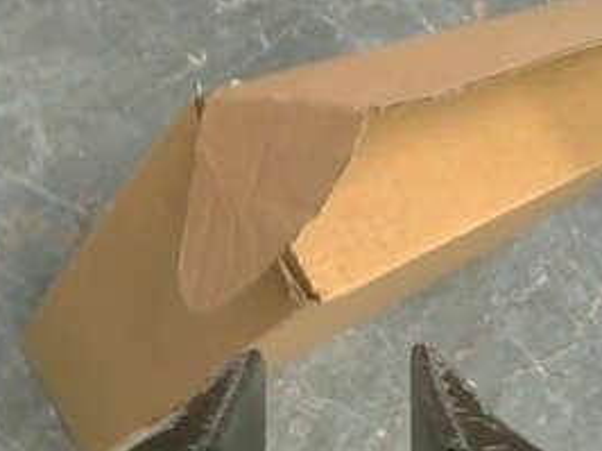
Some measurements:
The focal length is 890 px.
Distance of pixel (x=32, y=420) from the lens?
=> Around 352 mm.
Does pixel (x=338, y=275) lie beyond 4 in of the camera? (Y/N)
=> Y.
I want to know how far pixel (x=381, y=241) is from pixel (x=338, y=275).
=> Around 19 mm.
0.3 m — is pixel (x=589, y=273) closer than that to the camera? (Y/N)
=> N.
